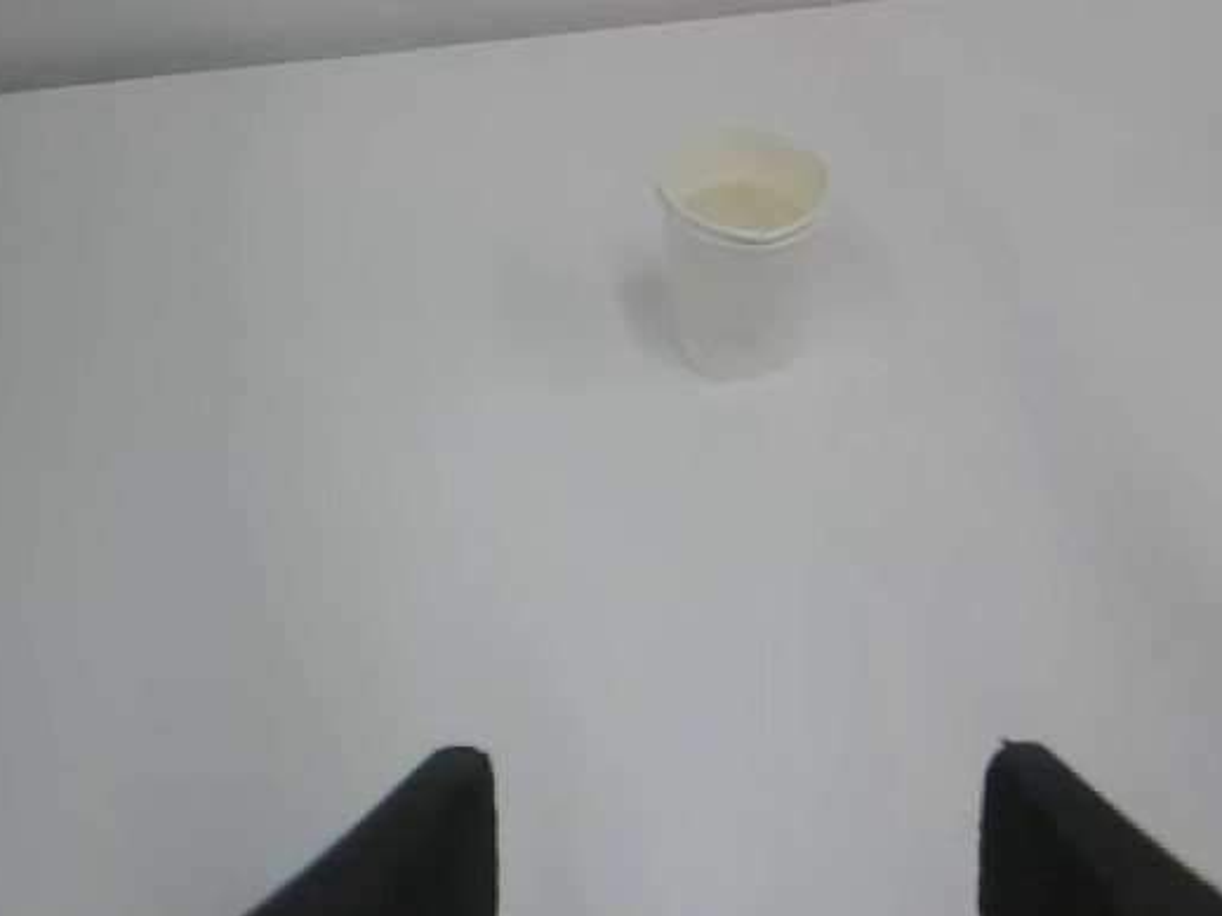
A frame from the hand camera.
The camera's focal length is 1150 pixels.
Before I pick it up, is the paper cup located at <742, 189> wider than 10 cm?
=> no
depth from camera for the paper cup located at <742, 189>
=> 0.492 m
